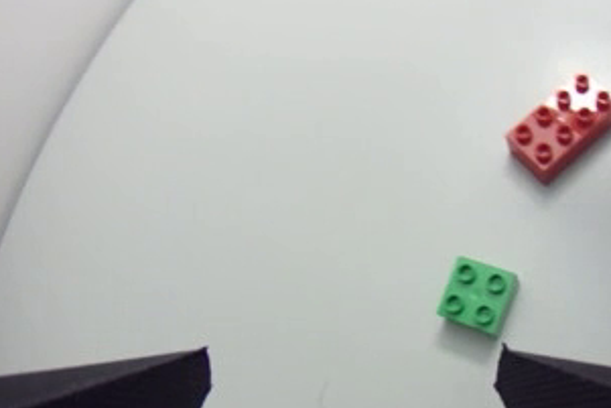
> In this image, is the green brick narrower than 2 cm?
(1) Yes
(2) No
(2)
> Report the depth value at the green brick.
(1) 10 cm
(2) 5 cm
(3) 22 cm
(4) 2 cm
(3)
